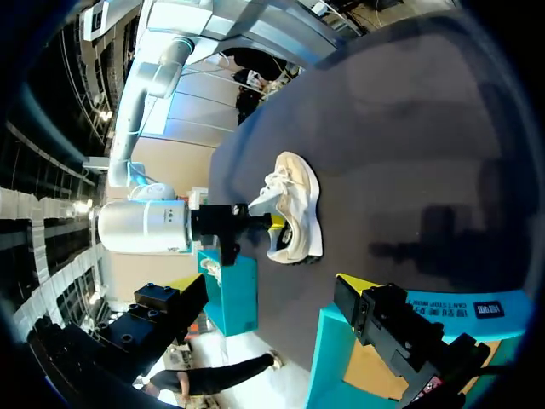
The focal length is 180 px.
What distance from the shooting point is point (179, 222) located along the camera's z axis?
27.5 cm

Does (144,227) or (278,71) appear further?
(278,71)

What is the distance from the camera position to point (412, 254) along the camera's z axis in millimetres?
235

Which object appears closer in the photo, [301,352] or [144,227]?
[144,227]

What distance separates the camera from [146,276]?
2016mm

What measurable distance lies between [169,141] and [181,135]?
0.191 m

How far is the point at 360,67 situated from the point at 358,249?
0.445 metres

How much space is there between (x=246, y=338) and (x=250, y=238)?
2.540 metres

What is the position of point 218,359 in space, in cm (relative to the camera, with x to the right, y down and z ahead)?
(-141.0, 402.8, 341.5)

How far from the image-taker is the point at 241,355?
2.430m

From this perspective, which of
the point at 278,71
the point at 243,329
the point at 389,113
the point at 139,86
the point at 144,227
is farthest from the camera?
the point at 278,71

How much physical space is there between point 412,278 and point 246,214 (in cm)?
32.9

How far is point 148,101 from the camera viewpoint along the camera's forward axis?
138.5cm

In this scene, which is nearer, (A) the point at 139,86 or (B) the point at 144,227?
(B) the point at 144,227

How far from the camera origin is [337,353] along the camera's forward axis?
24.5cm

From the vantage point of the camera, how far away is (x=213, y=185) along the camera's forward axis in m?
1.109

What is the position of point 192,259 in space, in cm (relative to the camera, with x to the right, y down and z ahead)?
(-118.9, 76.3, 245.4)

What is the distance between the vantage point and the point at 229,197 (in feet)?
2.868

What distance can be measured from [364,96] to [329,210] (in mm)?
289

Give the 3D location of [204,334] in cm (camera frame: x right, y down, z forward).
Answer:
(-187.7, 355.9, 394.1)

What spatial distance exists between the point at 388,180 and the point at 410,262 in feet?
0.514

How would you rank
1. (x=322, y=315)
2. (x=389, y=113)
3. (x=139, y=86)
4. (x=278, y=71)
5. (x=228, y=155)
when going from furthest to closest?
(x=278, y=71)
(x=228, y=155)
(x=139, y=86)
(x=389, y=113)
(x=322, y=315)

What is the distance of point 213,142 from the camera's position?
2336 mm
